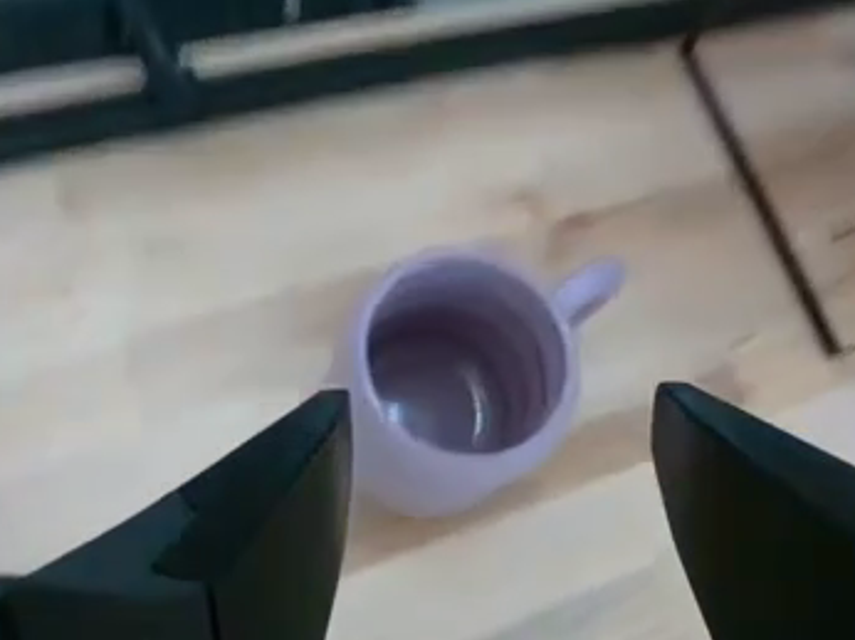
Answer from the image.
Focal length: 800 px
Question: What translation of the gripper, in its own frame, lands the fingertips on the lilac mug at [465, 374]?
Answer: Right by 0.007 metres, down by 0.109 metres and forward by 0.234 metres.

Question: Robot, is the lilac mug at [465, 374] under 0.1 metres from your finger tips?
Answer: No.

